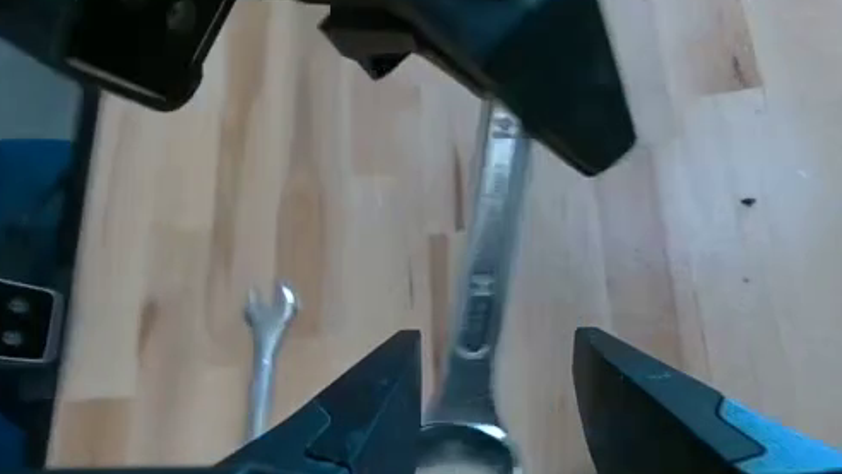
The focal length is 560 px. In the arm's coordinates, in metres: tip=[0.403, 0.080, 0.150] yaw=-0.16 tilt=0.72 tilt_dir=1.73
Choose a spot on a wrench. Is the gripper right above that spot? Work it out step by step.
Wrench: pixel (464, 440)
Spot straight below the gripper: (511, 357)
Offset right in the image ≈ -0.011 m
Offset up in the image ≈ -0.017 m
Image right, in the arm's axes = (cos(yaw), sin(yaw)) = (cos(-0.16), sin(-0.16)) = (0.987, -0.159)
Image up, in the arm's axes = (-sin(yaw), cos(yaw)) = (0.159, 0.987)
Move = offset right × image right + offset up × image up = -0.011 × (0.987, -0.159) + (-0.017) × (0.159, 0.987) = (-0.014, -0.015) m
Goal = tip + move = (0.403, 0.080) + (-0.014, -0.015) = (0.389, 0.065) m
Length of the move = √((-0.014)² + (-0.015)²) = 0.021 m
Lined up (within 0.02 m)? 0.021 ≥ 0.02, so no
